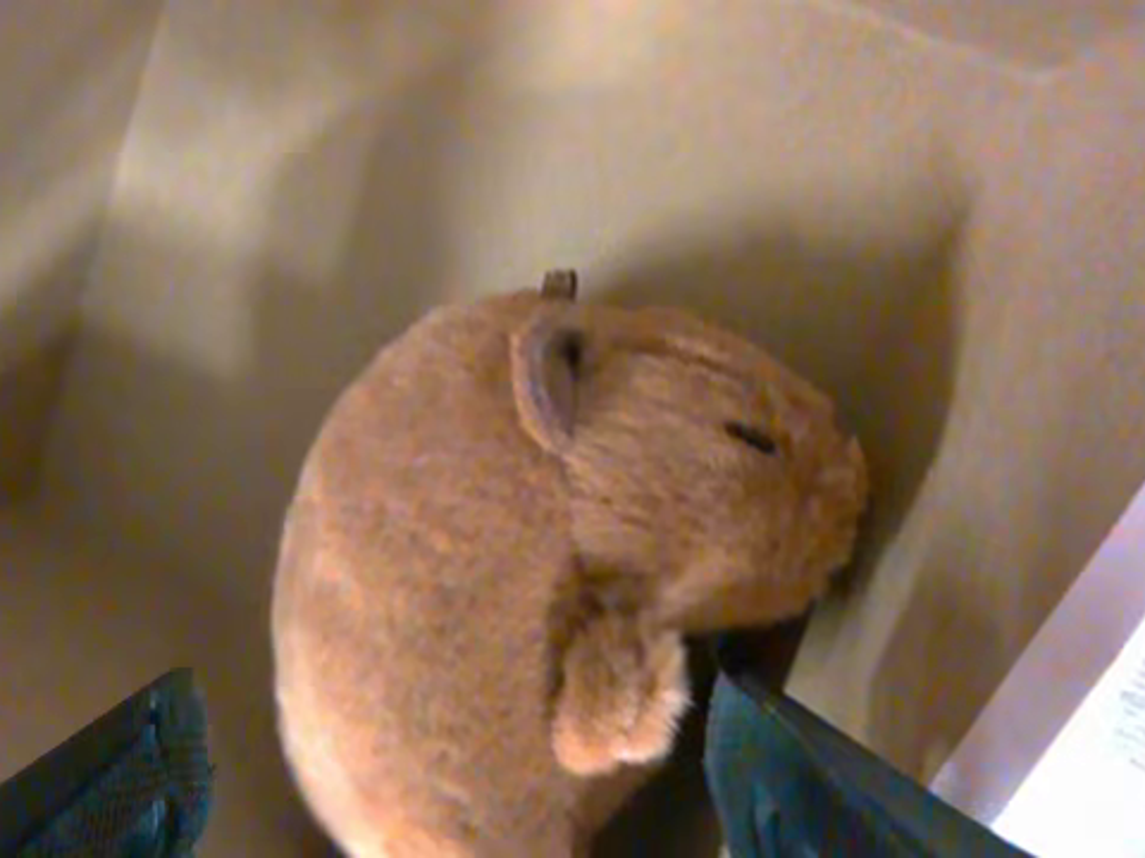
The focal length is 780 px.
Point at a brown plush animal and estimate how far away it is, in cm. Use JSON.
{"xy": [583, 492], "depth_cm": 11.2}
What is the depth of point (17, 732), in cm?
14.6
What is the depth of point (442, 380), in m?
0.120
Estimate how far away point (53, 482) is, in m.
0.215
